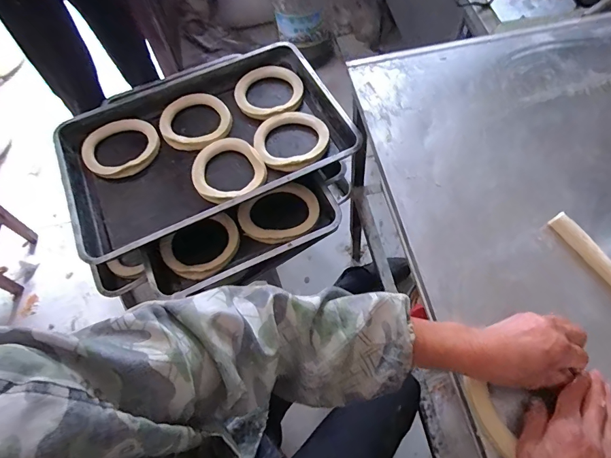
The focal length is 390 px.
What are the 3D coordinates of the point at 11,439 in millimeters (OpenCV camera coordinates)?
(-145, 104, 196)

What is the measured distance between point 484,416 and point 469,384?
3.7 cm

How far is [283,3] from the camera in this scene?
199.7 centimetres

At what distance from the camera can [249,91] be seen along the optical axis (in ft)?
3.295

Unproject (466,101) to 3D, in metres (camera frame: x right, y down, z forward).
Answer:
(0.285, -0.225, 0.683)

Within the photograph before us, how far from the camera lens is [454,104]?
0.685 meters

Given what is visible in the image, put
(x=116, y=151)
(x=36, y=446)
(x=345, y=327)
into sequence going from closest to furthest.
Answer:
(x=36, y=446) → (x=345, y=327) → (x=116, y=151)

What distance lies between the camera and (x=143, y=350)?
0.287 meters

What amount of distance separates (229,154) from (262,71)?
0.271m

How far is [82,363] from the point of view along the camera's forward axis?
26.7 cm

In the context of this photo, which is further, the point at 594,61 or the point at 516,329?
the point at 594,61

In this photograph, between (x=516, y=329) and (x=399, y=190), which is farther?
(x=399, y=190)

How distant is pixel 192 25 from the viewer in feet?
8.190

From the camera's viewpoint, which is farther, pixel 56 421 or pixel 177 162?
pixel 177 162

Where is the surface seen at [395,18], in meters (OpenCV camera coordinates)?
(0.442, -1.032, 1.903)

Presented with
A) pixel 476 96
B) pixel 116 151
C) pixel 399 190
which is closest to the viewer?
pixel 399 190

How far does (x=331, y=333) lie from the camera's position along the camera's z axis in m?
0.385

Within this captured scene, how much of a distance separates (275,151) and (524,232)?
54.4 cm

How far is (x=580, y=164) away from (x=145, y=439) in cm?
66.4

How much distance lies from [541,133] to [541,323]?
364 millimetres

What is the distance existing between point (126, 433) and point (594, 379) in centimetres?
46.5

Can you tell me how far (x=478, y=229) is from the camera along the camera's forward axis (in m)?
0.555

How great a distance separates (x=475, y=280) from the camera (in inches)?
20.30
